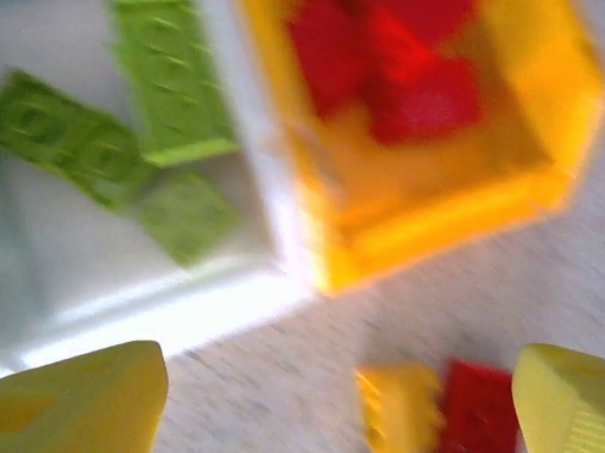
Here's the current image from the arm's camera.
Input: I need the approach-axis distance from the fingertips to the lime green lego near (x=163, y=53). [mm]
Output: 113 millimetres
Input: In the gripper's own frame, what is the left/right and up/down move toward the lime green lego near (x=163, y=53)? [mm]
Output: Left: 67 millimetres, then up: 39 millimetres
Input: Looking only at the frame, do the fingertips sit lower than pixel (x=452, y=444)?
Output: No
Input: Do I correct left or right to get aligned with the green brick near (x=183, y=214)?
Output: Left
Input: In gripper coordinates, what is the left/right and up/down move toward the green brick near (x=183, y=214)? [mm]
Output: Left: 64 millimetres, then down: 24 millimetres
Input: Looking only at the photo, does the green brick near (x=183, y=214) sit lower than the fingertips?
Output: No
